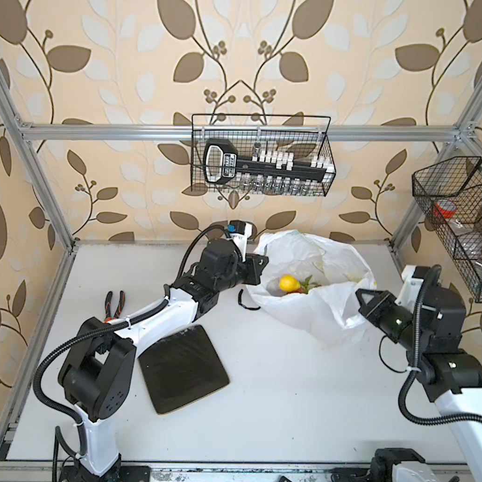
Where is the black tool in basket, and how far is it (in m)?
(222, 165), 0.867 m
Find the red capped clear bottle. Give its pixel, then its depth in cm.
(445, 208), 89.4 cm
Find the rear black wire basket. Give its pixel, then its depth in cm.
(298, 163), 83.7 cm
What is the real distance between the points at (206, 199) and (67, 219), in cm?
49.6
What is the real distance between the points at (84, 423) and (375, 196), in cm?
106.0
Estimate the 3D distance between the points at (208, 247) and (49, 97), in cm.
61.9
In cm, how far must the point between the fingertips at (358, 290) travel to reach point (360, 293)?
1.7
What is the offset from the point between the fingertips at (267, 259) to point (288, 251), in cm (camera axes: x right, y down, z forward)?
6.4, -2.5, 5.7
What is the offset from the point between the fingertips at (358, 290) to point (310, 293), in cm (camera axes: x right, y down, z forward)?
-7.6, 1.2, 9.7
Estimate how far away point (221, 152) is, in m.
0.836
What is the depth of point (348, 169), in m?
1.040
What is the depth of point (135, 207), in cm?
115.0
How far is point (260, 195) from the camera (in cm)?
113.2
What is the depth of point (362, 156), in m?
0.995
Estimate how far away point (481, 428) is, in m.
0.454
